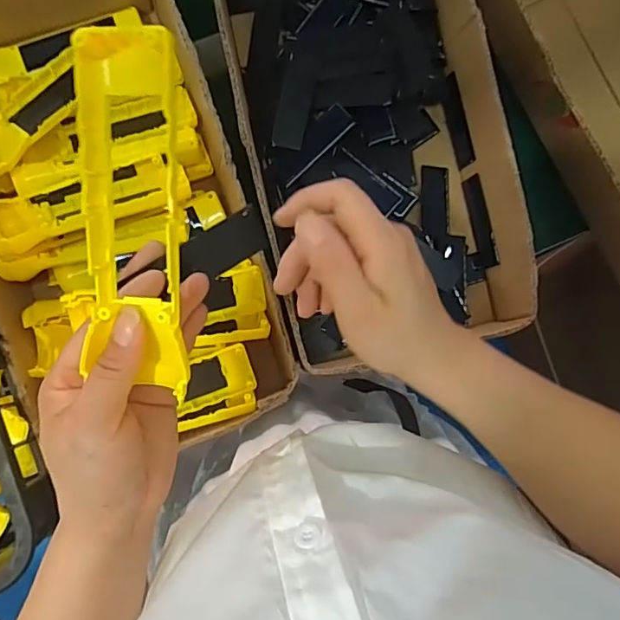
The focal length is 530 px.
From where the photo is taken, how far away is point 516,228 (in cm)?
49.8

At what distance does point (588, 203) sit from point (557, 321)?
1.998ft

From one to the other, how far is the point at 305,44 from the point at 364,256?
1.160 feet

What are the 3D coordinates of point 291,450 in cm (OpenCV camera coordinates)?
(-1.1, 7.9, 29.9)

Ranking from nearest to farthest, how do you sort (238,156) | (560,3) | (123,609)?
1. (123,609)
2. (238,156)
3. (560,3)

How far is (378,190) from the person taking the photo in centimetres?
53.6

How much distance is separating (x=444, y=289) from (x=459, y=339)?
24.5 centimetres

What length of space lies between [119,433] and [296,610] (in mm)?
108

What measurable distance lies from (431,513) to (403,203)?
13.82 inches

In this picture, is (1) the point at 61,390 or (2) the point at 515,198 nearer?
(1) the point at 61,390

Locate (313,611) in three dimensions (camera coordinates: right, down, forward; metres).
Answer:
(0.001, 0.119, 0.212)

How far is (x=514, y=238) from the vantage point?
50.4 cm

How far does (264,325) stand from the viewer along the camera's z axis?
47.5 cm

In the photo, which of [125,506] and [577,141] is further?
[577,141]

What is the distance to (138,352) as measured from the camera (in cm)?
25.5

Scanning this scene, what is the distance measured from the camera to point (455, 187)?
56.2 centimetres

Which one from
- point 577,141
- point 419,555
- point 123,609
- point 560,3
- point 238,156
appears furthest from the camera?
point 560,3

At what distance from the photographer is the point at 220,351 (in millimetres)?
461

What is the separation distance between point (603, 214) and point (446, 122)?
7.10 inches

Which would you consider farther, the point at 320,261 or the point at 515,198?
the point at 515,198

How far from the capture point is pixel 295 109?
524 mm

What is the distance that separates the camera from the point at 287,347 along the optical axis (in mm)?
464

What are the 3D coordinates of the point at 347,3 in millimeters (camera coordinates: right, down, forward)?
(38, -314, 550)
